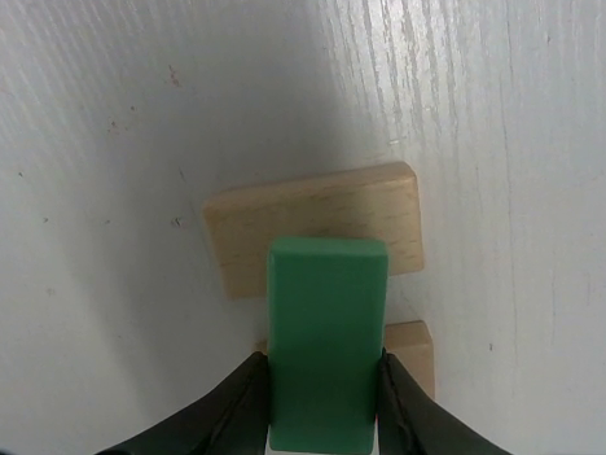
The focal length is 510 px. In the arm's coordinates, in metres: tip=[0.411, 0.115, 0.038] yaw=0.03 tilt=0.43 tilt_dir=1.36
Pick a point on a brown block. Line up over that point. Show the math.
Brown block: pixel (372, 202)
Where the gripper would land: (323, 358)
Offset right in the picture: about 0.014 m
Offset up in the picture: about 0.044 m
Picture right, in the arm's axes = (cos(yaw), sin(yaw)) = (cos(0.03), sin(0.03)) = (1.000, 0.030)
Picture up, in the arm's axes = (-sin(yaw), cos(yaw)) = (-0.030, 1.000)
Move = offset right * picture right + offset up * picture up = 0.014 * (1.000, 0.030) + 0.044 * (-0.030, 1.000) = (0.013, 0.044) m
Goal = tip + move = (0.411, 0.115) + (0.013, 0.044) = (0.424, 0.159) m
Length of the move = sqrt(0.013^2 + 0.044^2) = 0.046 m
Lined up before the move (within 0.02 m)? 0.046 >= 0.02, so no
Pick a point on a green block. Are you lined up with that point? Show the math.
Green block: pixel (325, 281)
Where the gripper would land: (323, 358)
Offset right in the picture: about 0.000 m
Offset up in the picture: about 0.028 m
Picture right, in the arm's axes = (cos(yaw), sin(yaw)) = (cos(0.03), sin(0.03)) = (1.000, 0.030)
Picture up, in the arm's axes = (-sin(yaw), cos(yaw)) = (-0.030, 1.000)
Move = offset right * picture right + offset up * picture up = 0.000 * (1.000, 0.030) + 0.028 * (-0.030, 1.000) = (-0.001, 0.028) m
Goal = tip + move = (0.411, 0.115) + (-0.001, 0.028) = (0.410, 0.143) m
Length of the move = sqrt((-0.001)^2 + 0.028^2) = 0.028 m
Lined up (within 0.02 m)? 0.028 >= 0.02, so no
